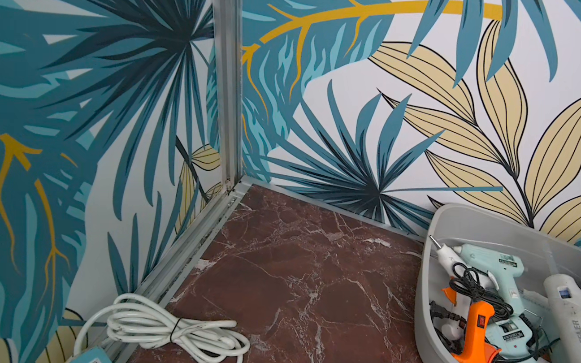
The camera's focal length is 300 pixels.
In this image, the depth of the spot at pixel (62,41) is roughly 305 mm.
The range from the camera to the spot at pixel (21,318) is 331 mm.
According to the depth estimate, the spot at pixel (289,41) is 518 mm from the camera.
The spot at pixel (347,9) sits 462 mm from the camera.
